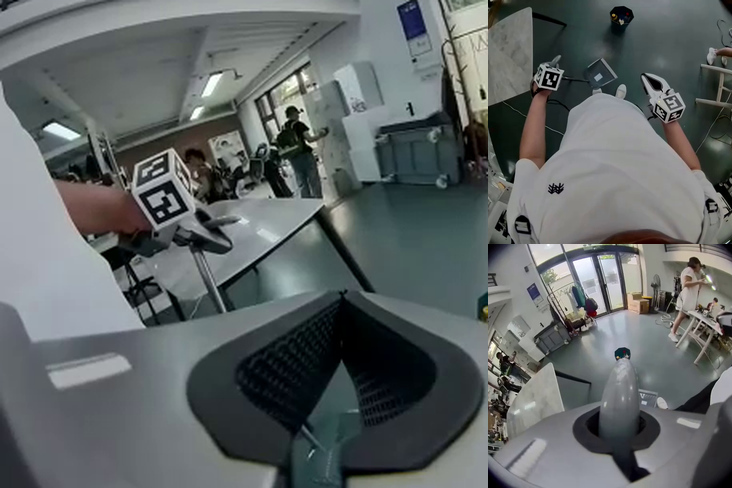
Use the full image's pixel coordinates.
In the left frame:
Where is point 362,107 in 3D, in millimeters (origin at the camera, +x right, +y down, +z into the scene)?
(1402, -1702, 2481)

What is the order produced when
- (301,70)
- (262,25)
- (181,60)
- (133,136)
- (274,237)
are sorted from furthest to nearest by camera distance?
(133,136) > (301,70) > (181,60) > (262,25) > (274,237)

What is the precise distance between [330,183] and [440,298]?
2877 mm

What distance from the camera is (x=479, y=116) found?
4.654 feet

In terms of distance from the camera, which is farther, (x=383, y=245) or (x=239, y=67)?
(x=239, y=67)

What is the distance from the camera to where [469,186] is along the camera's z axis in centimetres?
157.1

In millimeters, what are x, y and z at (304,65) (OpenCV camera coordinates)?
(853, -3131, 3489)

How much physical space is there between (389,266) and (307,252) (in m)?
0.828

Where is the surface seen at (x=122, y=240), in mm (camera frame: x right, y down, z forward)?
(-197, 1, 418)

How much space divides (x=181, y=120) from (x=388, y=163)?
4.725 meters

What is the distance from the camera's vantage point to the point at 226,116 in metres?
5.621

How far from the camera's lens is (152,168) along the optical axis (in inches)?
13.63

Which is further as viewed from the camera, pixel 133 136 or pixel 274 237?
pixel 133 136

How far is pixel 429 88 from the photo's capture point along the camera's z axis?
1.743 meters

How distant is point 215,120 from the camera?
5.591 m

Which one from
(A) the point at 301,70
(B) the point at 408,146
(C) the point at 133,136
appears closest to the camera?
(B) the point at 408,146

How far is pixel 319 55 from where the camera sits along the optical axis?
2.963 metres

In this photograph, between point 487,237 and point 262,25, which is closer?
point 487,237

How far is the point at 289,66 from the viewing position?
374.4 centimetres

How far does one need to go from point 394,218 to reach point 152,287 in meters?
3.080

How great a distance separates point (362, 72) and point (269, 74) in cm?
240.3

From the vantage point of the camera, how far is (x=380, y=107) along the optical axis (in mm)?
2397

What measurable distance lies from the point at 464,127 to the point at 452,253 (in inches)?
63.97
